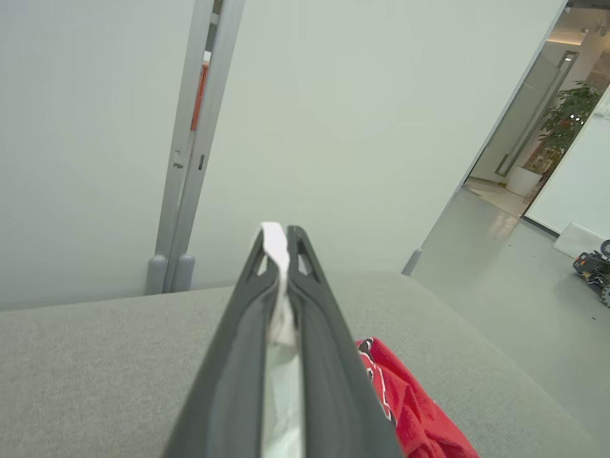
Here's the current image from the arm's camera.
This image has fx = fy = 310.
depth from camera for the surface at (417,434)
(Unit: millimeters) Digits only.
Answer:
333
Roughly how far is the surface at (359,291) from the garment located at (412,407) in the actual scene (millimeters)? Digits only.
Answer:
306
Checking: how far is the garment located at (412,407) from my camera right now (millimeters)? Digits only.
Answer:
359
Depth ordering question: the surface at (359,291) in front of the surface at (298,221) relative to the camera?
Answer:
yes
Which of the surface at (466,30) or the surface at (608,58) is the shorter distance from the camera?
Answer:
surface at (466,30)
What distance is the surface at (577,286) from the camera at (millimeters)? Digits only.
Answer:
2398
How far into the scene is the surface at (379,309), counting from the camera (millimeters)? Digits only.
Answer:
622
How far off is the surface at (298,221) from the surface at (577,286) (millimeters)? Digits only.
Answer:
2551
